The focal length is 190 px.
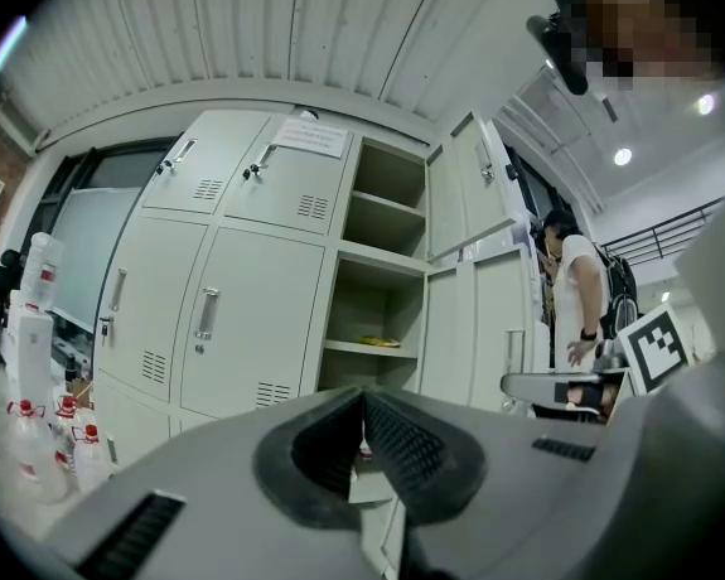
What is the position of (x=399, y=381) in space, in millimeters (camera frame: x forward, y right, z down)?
(616, 127, 318)

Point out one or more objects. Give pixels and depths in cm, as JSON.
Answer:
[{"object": "closed doors", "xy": [207, 319], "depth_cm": 33.6}]

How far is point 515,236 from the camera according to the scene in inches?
55.57

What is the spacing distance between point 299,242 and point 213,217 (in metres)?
0.23

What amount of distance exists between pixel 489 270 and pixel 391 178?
571 mm

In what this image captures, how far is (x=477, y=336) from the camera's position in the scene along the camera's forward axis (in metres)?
0.34

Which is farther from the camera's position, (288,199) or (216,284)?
(288,199)

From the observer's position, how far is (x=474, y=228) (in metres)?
0.37

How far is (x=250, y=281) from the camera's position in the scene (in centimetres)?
37.8

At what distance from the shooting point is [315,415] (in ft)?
0.23

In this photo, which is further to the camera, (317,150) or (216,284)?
(317,150)

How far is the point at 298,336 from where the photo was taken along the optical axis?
0.38m

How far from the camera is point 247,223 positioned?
0.40 metres

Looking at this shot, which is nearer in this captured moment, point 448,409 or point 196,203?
point 448,409

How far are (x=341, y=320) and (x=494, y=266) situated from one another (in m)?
0.62

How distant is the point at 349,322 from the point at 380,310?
152 millimetres

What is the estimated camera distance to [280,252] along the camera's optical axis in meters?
0.41

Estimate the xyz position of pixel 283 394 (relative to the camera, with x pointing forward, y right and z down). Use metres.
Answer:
(0.348, -0.165, 0.215)
